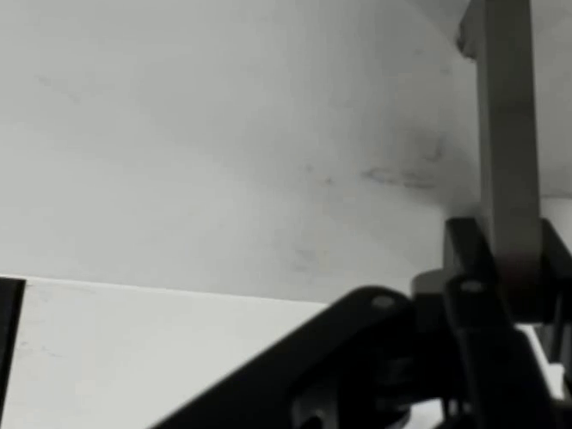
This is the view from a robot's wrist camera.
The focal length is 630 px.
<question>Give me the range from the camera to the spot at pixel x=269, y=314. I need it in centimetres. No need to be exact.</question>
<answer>Roughly 27 centimetres from the viewpoint.</answer>
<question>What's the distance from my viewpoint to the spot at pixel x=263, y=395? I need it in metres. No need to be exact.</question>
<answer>About 0.10 metres.</answer>
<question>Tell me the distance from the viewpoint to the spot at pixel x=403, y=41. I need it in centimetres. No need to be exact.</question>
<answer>The camera is 19 centimetres from the spot at pixel x=403, y=41.</answer>
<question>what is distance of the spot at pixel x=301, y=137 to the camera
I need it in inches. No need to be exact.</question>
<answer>Roughly 8 inches from the viewpoint.</answer>
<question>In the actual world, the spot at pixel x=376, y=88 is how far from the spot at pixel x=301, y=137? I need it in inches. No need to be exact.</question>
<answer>Somewhere around 1 inch.</answer>
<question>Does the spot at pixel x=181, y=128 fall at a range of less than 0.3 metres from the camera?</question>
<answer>Yes.</answer>
